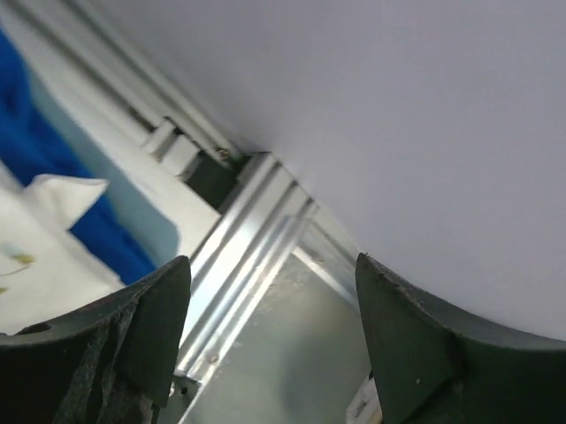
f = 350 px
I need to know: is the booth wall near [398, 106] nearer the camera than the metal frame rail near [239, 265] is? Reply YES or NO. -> YES
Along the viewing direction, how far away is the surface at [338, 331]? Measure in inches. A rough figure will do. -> ~18 in
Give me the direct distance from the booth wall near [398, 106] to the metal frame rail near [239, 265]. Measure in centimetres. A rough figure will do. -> ~21 cm
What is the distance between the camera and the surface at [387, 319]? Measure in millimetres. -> ~106 mm
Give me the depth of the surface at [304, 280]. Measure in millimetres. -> ~400 mm
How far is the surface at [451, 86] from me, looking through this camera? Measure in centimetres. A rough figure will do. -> ~17 cm
